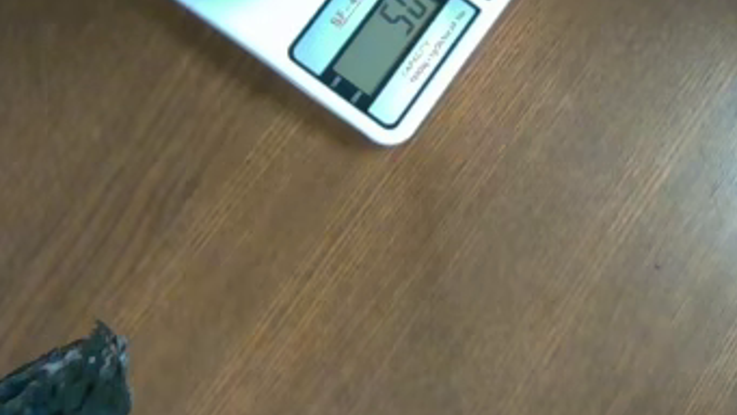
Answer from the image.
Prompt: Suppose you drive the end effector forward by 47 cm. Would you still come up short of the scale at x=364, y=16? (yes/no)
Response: no

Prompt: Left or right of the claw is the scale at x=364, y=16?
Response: Left, no doubt.

